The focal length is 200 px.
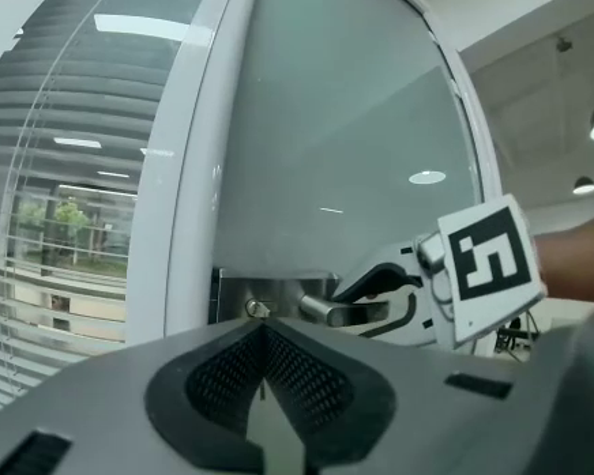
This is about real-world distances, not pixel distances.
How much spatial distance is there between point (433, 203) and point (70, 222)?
638 millimetres

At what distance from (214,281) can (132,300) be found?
8.2 centimetres

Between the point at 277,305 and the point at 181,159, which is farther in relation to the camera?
the point at 277,305

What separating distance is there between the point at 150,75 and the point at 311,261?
0.983ft

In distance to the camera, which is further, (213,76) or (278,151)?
(278,151)

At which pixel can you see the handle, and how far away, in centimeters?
[334,308], 21.3 centimeters

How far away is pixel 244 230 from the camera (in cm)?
22.5

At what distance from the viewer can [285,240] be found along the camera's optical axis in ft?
0.825

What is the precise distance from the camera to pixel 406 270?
0.208m

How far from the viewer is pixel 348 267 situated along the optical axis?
30.5cm

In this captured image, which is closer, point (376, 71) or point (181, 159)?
point (181, 159)

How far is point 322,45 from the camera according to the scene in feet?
0.980

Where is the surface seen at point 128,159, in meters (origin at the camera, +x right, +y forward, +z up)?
(-0.158, 0.145, 0.072)

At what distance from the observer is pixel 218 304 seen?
196 mm

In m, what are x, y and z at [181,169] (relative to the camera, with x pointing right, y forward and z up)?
(-0.094, 0.145, 0.056)

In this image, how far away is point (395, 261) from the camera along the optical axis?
219 millimetres

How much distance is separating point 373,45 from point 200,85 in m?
0.512

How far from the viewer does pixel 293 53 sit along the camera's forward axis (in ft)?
0.866
